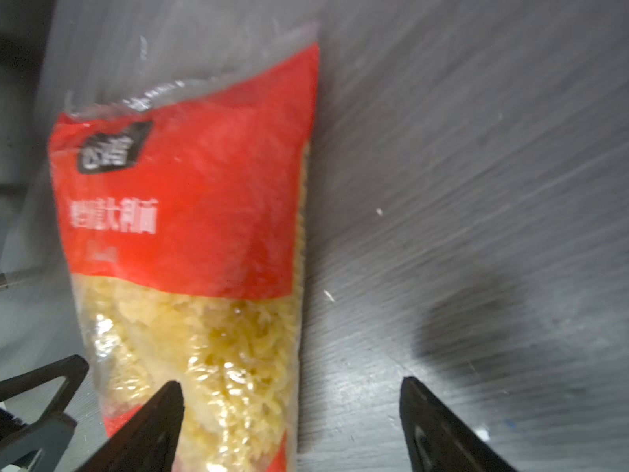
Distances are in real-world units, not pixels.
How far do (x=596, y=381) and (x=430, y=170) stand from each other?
7.8cm

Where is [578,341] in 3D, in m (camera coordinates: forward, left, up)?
(0.088, -0.080, -0.030)

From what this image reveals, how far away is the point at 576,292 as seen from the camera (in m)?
0.09

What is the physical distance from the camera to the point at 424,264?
0.10 m

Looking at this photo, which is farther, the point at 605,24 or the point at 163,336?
the point at 163,336

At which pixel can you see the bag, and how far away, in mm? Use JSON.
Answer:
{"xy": [184, 205], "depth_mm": 102}

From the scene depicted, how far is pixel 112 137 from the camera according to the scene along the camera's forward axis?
118 mm

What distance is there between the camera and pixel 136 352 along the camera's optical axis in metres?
0.12

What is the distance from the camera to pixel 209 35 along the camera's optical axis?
0.424ft

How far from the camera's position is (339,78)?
106 mm

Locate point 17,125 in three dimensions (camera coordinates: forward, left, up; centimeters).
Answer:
(25.0, 30.8, 10.8)

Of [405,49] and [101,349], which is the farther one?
[101,349]

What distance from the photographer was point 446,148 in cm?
9.5

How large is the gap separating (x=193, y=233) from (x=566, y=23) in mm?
130

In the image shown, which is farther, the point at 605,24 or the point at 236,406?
the point at 236,406

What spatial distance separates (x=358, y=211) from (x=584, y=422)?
0.10 metres

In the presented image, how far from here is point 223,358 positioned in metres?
0.10
